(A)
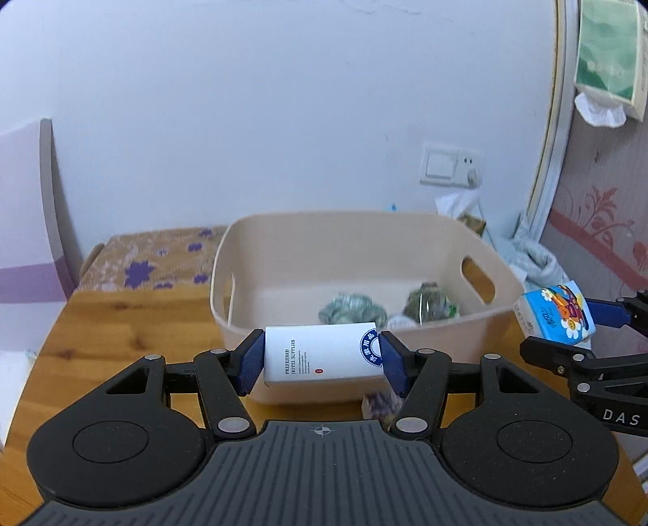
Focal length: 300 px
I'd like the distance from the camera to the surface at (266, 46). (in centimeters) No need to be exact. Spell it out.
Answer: Forty-two centimetres
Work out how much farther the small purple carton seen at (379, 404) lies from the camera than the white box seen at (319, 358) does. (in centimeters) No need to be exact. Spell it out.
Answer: Twelve centimetres
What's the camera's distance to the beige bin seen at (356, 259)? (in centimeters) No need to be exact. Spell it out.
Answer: Forty-one centimetres
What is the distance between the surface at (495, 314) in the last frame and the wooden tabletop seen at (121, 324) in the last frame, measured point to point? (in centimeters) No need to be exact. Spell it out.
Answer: Forty-four centimetres
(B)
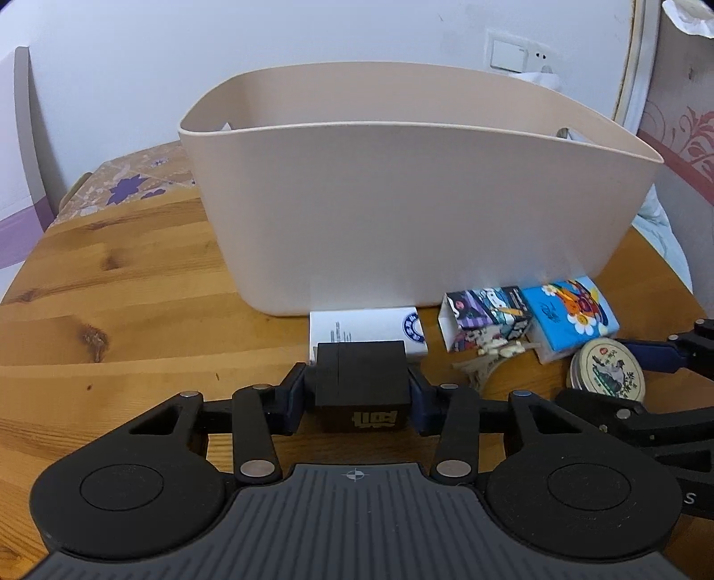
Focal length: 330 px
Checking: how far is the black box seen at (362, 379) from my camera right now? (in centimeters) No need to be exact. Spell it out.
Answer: Thirteen centimetres
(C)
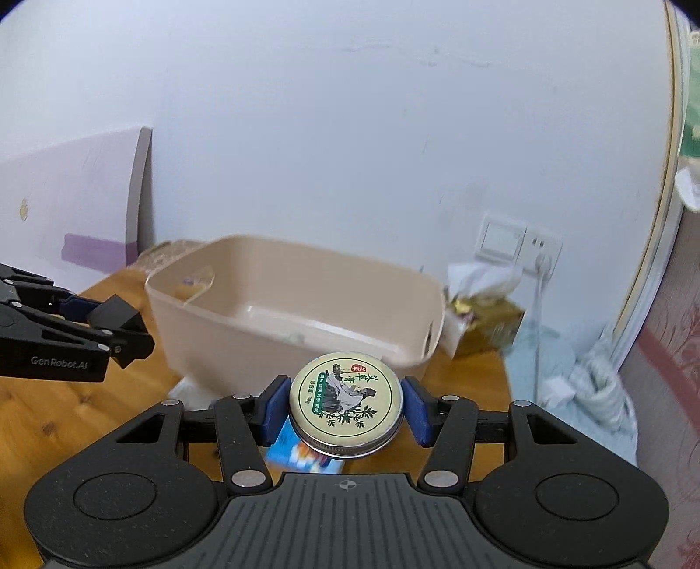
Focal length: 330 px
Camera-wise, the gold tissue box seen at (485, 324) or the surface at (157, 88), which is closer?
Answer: The gold tissue box seen at (485, 324)
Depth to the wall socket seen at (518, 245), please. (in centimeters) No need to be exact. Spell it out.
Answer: Fifty-six centimetres
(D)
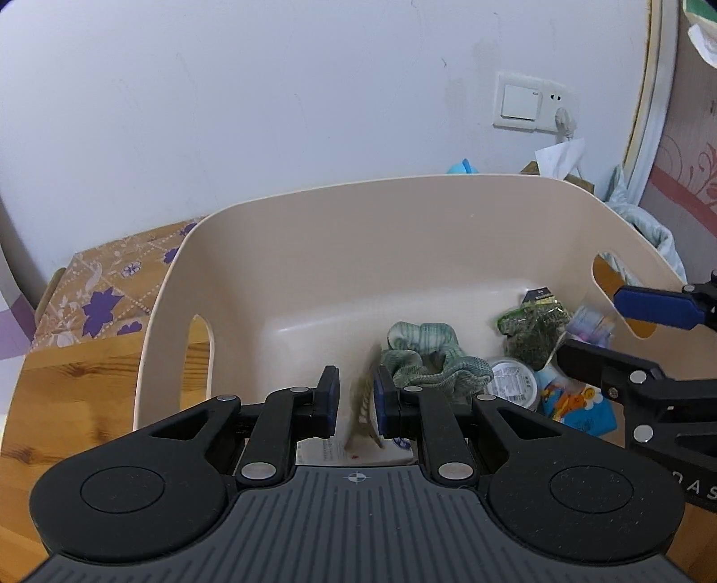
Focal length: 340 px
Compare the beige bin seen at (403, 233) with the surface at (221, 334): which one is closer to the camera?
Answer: The surface at (221, 334)
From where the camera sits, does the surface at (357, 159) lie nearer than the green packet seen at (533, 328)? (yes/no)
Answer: No
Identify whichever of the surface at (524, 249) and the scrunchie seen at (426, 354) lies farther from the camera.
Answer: The surface at (524, 249)
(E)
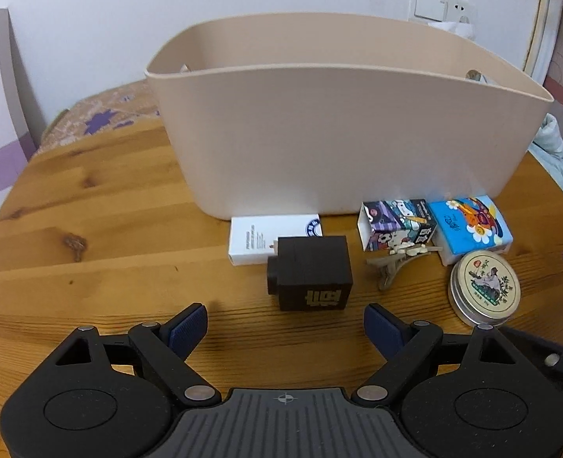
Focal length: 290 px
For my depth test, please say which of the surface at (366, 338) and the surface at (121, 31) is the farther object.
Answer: The surface at (121, 31)
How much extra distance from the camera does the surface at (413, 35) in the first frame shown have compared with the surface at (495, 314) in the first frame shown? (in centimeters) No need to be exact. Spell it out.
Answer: Twenty-two centimetres
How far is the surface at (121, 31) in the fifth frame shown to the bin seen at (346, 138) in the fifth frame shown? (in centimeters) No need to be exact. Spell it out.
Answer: Fifty-one centimetres
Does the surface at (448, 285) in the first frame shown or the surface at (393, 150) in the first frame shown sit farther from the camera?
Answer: The surface at (393, 150) in the first frame shown
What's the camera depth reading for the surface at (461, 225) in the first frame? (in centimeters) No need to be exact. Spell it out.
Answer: Thirty-six centimetres
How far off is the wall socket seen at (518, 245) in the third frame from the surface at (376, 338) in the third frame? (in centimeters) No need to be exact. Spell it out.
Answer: Thirty-five centimetres
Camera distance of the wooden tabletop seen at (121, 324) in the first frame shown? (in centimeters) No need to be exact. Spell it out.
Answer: Thirty-four centimetres
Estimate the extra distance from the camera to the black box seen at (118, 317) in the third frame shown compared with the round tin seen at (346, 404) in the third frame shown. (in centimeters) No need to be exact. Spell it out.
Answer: Five centimetres
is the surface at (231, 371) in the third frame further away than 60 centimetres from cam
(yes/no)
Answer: No
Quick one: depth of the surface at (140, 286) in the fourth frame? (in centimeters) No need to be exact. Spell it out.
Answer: Thirty-three centimetres
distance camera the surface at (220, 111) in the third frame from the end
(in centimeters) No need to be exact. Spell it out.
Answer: Fifty-seven centimetres
